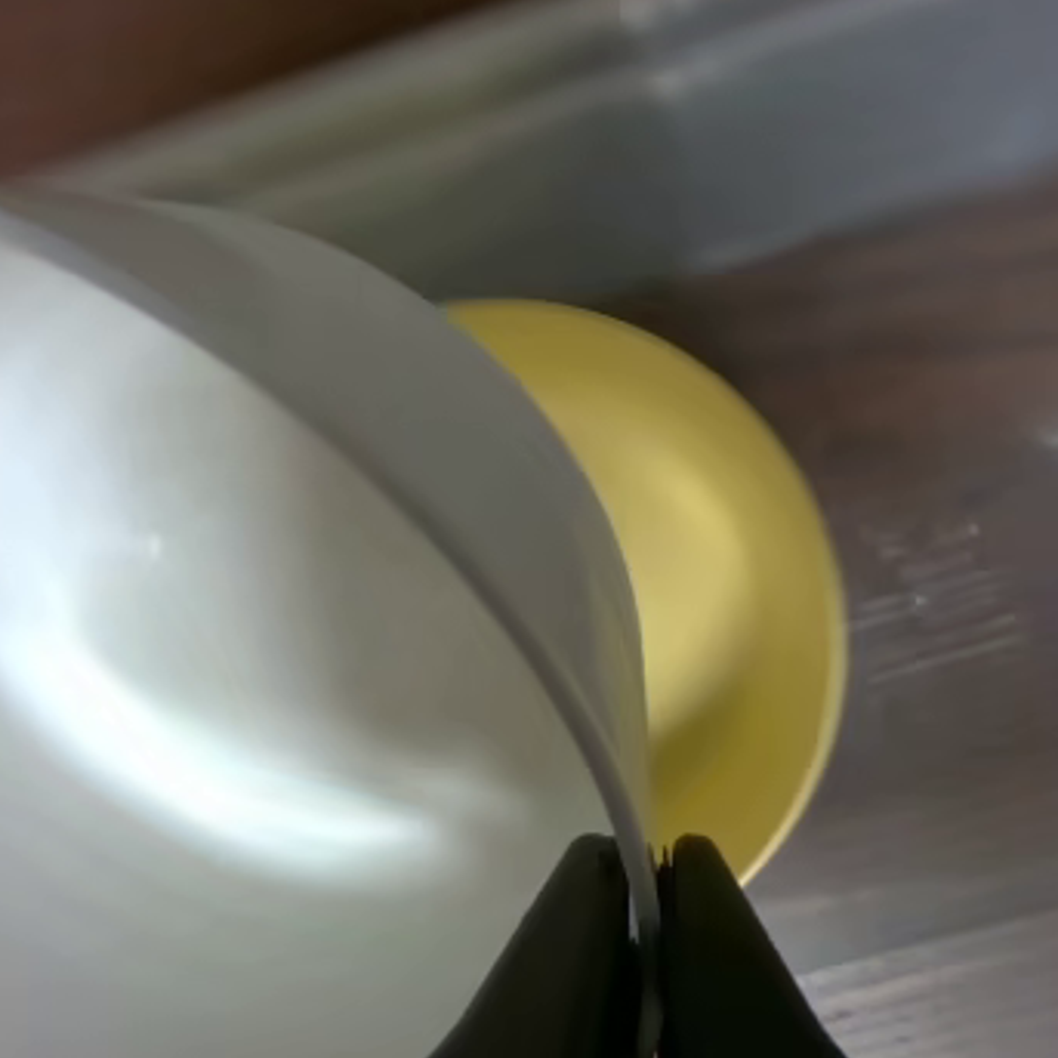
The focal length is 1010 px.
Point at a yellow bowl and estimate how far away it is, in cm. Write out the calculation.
Pixel: (686, 461)
Edge pixels: (597, 316), (793, 822)
Size in pixels = √((793 − 597)² + (822 − 316)²) = 543 px
Actual size ≈ 10.8 cm
Distance = focal length × actual size ÷ size in pixels = 1010 × 10.8 ÷ 543 = 20.1 cm
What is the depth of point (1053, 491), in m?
0.218
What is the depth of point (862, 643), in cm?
22.0
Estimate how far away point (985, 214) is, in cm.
21.9
